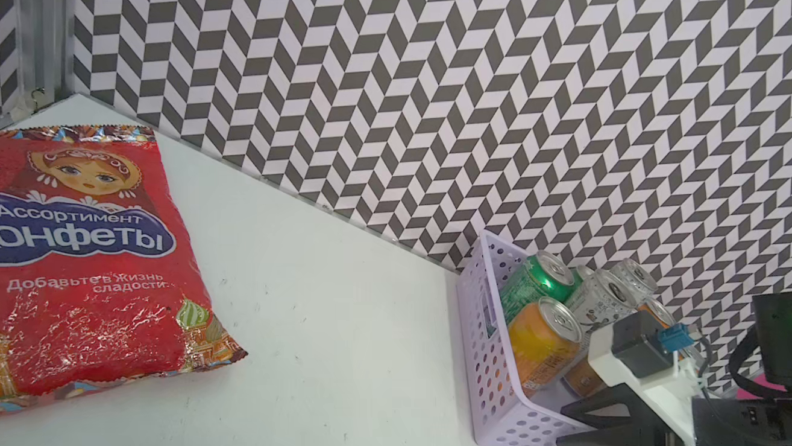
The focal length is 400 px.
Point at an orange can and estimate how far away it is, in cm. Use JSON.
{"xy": [543, 328], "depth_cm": 39.5}
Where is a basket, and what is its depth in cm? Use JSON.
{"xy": [519, 426], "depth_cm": 37.5}
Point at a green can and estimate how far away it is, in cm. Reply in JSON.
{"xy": [543, 277], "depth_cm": 48.2}
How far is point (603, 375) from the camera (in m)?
0.298
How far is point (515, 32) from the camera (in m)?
0.445
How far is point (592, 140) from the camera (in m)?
0.520
